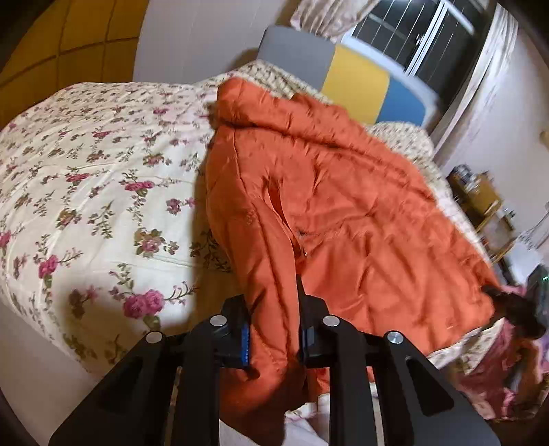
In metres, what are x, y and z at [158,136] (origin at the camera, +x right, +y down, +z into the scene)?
(-0.161, -0.129, 0.241)

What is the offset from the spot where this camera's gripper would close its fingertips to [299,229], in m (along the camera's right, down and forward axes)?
(0.022, -0.034, 0.062)

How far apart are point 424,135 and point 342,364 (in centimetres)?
152.2

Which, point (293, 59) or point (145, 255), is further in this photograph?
point (293, 59)

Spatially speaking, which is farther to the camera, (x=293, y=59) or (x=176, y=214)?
(x=293, y=59)

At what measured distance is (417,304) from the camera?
7.23 inches

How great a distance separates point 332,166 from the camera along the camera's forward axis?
0.927 ft

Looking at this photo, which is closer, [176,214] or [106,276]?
[106,276]

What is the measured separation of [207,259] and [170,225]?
0.142 feet

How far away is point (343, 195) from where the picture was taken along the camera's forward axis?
252mm

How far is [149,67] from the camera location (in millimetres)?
999

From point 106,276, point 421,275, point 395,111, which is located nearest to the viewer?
point 106,276

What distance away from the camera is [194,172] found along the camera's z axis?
21.2cm

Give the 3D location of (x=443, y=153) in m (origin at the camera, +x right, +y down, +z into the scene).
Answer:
(1.333, -0.596, 1.201)

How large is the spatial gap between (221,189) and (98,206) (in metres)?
0.12

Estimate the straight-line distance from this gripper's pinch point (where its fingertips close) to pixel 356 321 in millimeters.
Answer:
82

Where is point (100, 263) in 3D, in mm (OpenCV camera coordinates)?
(-124, 25, 111)

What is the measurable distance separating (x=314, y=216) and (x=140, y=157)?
0.21 m

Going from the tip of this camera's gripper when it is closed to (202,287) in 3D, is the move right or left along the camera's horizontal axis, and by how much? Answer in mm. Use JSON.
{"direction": "left", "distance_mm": 50}

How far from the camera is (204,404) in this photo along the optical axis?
0.128 feet

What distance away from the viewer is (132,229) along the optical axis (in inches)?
5.53

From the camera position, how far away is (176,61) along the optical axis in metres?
1.01

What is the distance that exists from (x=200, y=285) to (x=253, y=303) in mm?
65

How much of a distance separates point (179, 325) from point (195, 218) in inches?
3.55

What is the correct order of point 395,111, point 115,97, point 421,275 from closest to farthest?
1. point 421,275
2. point 115,97
3. point 395,111

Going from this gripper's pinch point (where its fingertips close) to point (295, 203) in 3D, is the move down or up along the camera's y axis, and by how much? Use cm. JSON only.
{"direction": "up", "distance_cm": 6.0}

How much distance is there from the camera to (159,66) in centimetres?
101.0
